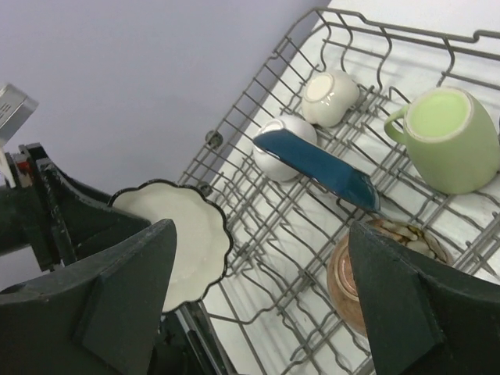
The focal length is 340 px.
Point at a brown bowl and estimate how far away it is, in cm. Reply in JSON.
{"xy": [403, 232], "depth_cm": 32.5}
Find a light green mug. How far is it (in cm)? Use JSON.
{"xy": [449, 137], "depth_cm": 28.6}
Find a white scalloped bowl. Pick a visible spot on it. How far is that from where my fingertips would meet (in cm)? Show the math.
Where the fingertips would meet: pixel (261, 228), depth ~ 14.9 cm
White scalloped bowl: pixel (162, 201), depth ~ 33.8 cm
Forward = object depth - fingertip depth = 33.8 - 14.9 = 18.9 cm
Right of the fingertips ~ -10.3 cm
Down from the fingertips ~ -0.4 cm
Distance = sqrt(forward**2 + right**2 + down**2) = sqrt(18.9**2 + (-10.3)**2 + (-0.4)**2) = 21.5 cm
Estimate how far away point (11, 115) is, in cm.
24.0
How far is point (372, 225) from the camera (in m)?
0.349
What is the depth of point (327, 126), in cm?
53.3
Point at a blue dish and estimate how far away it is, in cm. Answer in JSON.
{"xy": [343, 180], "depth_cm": 32.0}
